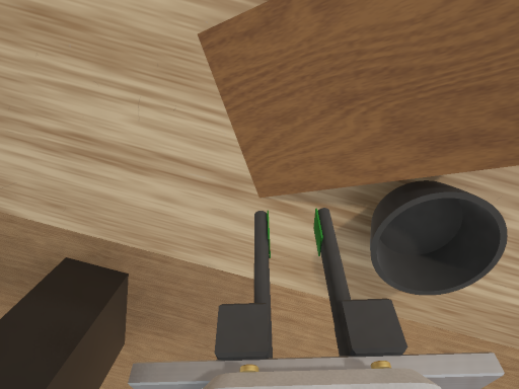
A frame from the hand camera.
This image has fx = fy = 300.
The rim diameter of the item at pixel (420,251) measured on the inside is 7 centimetres.
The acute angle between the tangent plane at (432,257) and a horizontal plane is 74 deg.
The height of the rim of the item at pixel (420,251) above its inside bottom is 3 centimetres.
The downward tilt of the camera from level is 63 deg.
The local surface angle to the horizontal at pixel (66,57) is 0 deg.
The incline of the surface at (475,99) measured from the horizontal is 16 deg.
